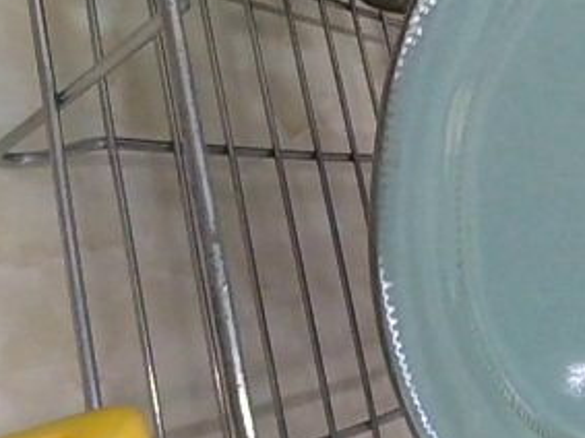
Query: Give the depth of pixel 555,139 relative to the camera. Answer in a sentence.
Result: I'd say 8.3 in.
Query: Give the depth of pixel 284,244 relative to the camera. Answer in a sentence.
Result: I'd say 14.0 in.
Query: Give the depth of pixel 290,292 relative to the camera. Answer in a sentence.
Result: I'd say 13.8 in.
Query: Give the depth of pixel 495,174 relative to the camera. Answer in a sentence.
Result: I'd say 7.9 in.
Query: Give the depth of pixel 170,308 relative to the camera. Answer in a sentence.
Result: I'd say 11.9 in.
Query: Give the depth of pixel 480,317 relative to the camera. Answer in a sentence.
Result: I'd say 7.9 in.
Query: Can you estimate how far pixel 555,139 is from pixel 265,40? Tell me briefly.
Result: ~7.9 in
